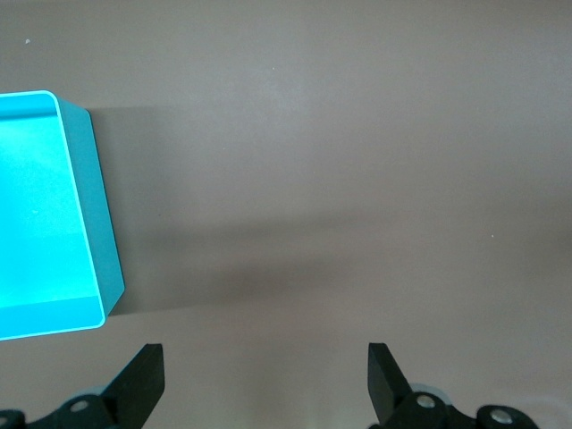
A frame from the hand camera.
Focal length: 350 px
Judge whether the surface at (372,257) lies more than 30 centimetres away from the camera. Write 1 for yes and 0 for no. 1
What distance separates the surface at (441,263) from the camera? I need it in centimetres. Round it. ~62 centimetres
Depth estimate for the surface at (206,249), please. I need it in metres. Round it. ~0.58 metres
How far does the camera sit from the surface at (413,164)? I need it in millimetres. ~578 millimetres
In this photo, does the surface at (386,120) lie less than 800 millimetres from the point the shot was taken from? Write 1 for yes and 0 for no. 1
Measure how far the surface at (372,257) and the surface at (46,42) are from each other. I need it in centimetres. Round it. ~60 centimetres
